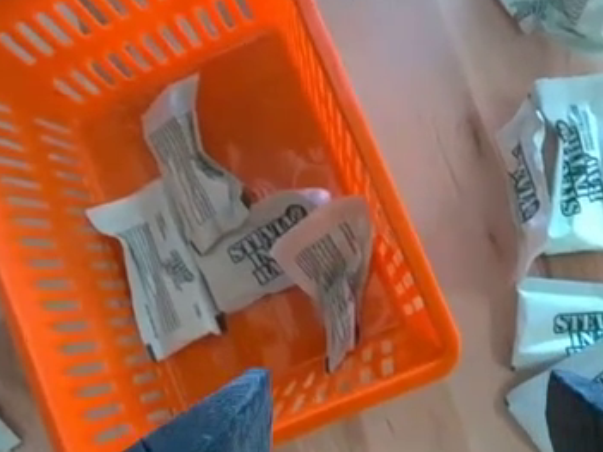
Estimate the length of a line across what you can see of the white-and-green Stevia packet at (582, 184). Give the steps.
Actual size ≈ 6.0 cm
Edge pixels: (574, 78), (587, 249)
Apparent size = √((587 - 574)² + (249 - 78)²) = 171 px
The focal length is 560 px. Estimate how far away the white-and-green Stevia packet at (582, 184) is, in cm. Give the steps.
Depth = focal length × actual size / apparent size = 560 × 6.0 / 171 = 19.6 cm
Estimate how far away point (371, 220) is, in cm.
17.4
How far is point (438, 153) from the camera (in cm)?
20.2
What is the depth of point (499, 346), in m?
0.197
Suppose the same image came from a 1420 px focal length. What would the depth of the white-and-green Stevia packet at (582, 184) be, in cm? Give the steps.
Depth = focal length × actual size / apparent size = 1420 × 6.0 / 171 = 49.8 cm
